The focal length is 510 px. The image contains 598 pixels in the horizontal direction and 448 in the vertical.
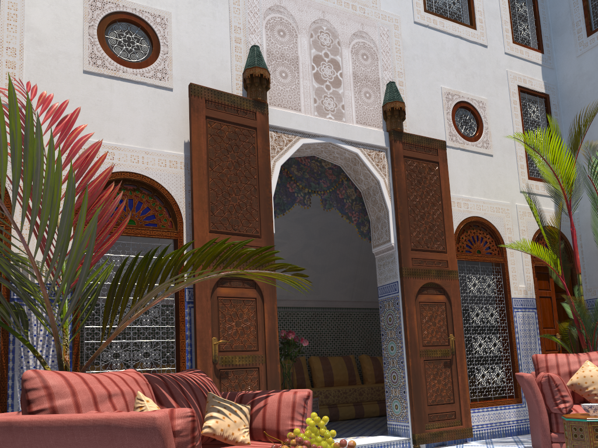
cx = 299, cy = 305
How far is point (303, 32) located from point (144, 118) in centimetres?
152

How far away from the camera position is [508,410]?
14.3ft

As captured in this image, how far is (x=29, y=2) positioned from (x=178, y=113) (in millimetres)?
1029

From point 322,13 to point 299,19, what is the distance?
234mm

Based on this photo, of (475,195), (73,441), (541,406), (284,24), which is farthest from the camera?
(475,195)

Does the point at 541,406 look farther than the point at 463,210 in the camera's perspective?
No

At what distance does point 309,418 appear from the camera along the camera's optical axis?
1611mm

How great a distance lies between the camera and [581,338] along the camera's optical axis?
3.88 m

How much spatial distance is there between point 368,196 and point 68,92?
7.57ft

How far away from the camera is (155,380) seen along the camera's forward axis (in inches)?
83.1

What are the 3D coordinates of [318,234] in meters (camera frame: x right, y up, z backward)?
(0.25, 0.89, -6.47)

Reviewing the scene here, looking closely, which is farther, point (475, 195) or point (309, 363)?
point (309, 363)

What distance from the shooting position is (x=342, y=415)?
5.46m

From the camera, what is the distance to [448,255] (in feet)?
13.8

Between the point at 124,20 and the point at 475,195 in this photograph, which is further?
the point at 475,195

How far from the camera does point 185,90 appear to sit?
135 inches

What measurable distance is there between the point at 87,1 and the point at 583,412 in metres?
3.94

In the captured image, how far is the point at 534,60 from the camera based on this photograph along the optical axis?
17.1 feet

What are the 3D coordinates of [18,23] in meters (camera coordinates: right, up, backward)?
(-1.64, 1.65, -3.00)

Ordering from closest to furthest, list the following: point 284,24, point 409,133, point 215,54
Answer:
point 215,54 < point 284,24 < point 409,133

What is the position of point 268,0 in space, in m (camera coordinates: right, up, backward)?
(-0.23, 2.28, -3.82)

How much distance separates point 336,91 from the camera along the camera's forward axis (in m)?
3.99

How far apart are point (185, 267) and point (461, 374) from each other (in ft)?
8.51
